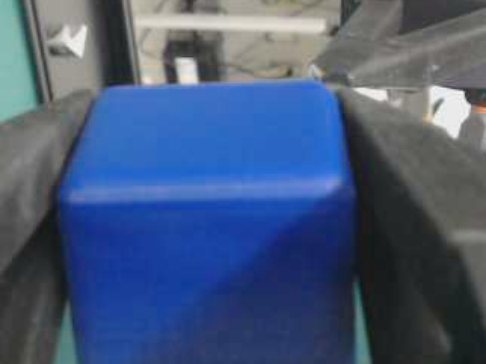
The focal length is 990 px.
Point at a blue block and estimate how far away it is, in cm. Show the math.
Location: (207, 194)
Endpoints: (66, 248), (354, 244)
Span in the image = √((354 − 66)² + (248 − 244)²) = 288 px
Physical span ≈ 3.7 cm
Depth = focal length × physical span ÷ span in the image = 990 × 3.7 ÷ 288 = 12.7 cm
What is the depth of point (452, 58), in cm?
27.9
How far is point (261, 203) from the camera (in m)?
0.123
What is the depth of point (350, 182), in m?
0.125
